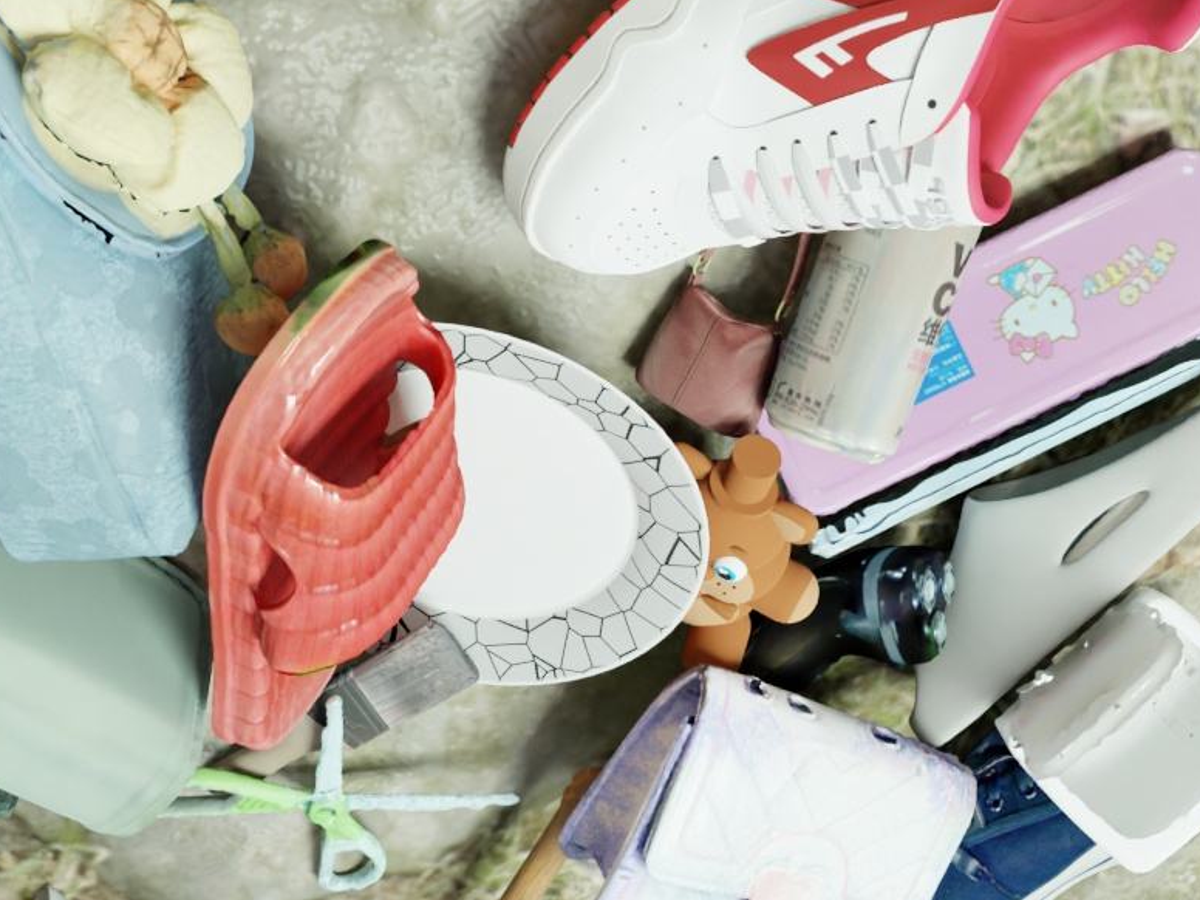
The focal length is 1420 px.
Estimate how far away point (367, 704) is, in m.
0.61
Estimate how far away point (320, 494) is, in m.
0.46
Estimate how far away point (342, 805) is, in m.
0.63
